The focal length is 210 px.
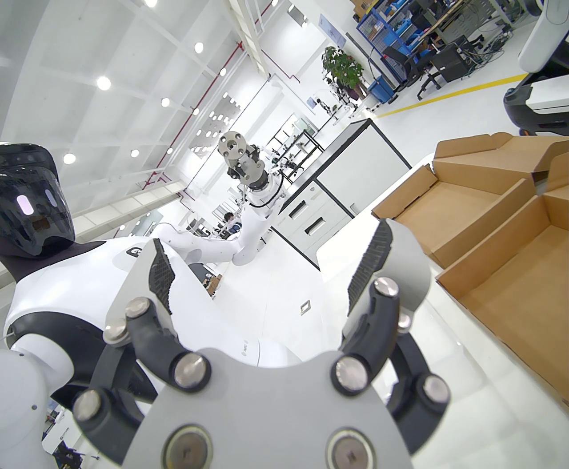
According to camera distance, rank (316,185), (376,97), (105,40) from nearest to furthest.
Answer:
(316,185)
(105,40)
(376,97)

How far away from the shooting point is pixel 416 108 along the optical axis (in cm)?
320.6

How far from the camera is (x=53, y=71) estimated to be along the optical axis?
8.325 ft

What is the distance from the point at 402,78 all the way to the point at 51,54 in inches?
216.50

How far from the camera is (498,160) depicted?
0.498 metres

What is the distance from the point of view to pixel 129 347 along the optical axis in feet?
0.230

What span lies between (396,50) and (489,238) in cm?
456.5

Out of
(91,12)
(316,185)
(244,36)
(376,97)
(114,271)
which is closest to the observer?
(114,271)

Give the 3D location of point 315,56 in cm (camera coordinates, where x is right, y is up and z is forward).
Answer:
(106.6, 423.3, 502.3)

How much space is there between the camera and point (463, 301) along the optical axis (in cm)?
34.7

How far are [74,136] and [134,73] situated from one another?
146.7cm

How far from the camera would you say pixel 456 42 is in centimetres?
242.7

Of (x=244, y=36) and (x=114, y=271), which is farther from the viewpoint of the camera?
(x=244, y=36)

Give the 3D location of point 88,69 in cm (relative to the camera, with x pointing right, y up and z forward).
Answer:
(-267.8, 232.8, 290.5)

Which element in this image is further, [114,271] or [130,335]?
[114,271]

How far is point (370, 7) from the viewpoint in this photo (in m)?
3.384

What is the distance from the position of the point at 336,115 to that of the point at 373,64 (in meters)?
1.317

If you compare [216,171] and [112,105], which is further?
[216,171]

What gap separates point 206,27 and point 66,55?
2606mm

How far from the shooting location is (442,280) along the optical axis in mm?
346

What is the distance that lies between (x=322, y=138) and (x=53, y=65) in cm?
491.1

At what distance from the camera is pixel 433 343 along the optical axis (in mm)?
344

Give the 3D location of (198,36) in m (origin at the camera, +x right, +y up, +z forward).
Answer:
(-1.448, 3.766, 3.977)
